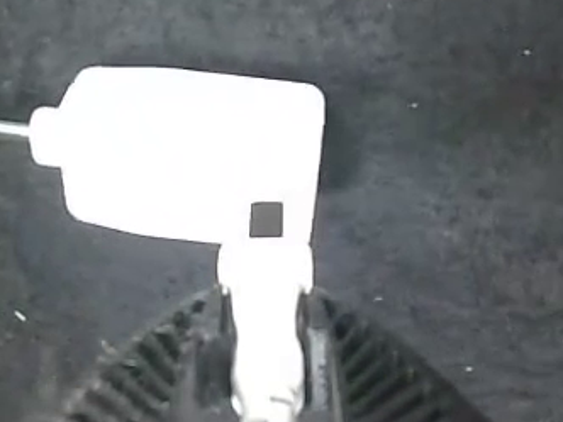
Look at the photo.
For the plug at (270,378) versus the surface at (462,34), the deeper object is the surface at (462,34).
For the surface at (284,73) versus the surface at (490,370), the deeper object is the surface at (490,370).
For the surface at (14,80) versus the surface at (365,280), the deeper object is the surface at (365,280).
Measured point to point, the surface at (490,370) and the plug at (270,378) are 9.3 cm apart.
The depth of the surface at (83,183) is 15.1 cm.
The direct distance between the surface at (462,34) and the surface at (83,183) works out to 7.8 cm.
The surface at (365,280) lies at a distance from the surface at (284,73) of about 5.6 cm.
